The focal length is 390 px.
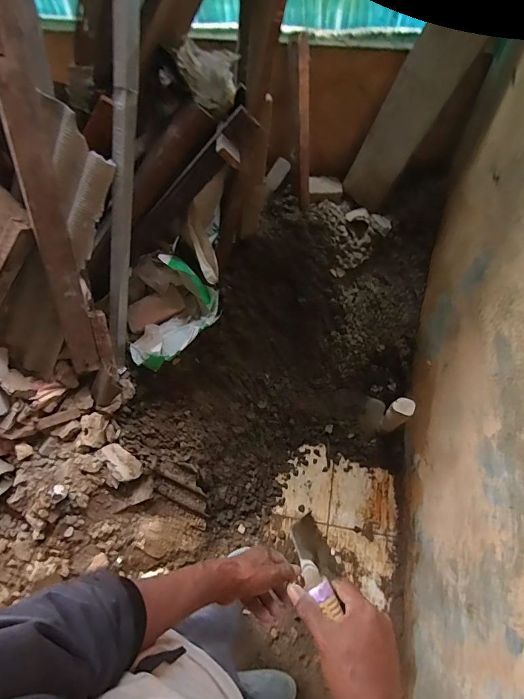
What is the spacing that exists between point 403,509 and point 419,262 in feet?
2.702

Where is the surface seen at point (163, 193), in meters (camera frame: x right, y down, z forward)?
(-0.244, -0.389, 0.962)

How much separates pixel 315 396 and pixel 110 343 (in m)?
0.730

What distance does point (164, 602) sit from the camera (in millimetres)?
447

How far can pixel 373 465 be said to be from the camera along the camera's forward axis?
1.371 meters

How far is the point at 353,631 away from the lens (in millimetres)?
406

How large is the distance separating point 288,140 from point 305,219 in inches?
9.26

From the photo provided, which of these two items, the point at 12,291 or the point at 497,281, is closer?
the point at 497,281

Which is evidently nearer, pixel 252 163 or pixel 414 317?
pixel 252 163

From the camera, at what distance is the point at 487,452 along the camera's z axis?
2.644 feet

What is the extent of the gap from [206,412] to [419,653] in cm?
87.7

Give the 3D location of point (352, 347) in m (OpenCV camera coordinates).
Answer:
(0.329, -0.006, 1.404)

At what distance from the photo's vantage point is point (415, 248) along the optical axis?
4.199 ft

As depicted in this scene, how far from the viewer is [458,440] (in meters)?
0.947

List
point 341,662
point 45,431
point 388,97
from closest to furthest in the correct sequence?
point 341,662 → point 388,97 → point 45,431

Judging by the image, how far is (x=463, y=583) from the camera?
2.777ft

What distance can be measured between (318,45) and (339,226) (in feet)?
1.587

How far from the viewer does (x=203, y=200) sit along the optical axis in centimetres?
100.4

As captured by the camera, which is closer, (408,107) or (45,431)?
(408,107)

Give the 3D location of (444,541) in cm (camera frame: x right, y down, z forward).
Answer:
(45.3, 47.7, 95.8)

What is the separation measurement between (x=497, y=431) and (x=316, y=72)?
1.047 meters

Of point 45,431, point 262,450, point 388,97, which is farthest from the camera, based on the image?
point 262,450

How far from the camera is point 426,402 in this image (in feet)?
3.884
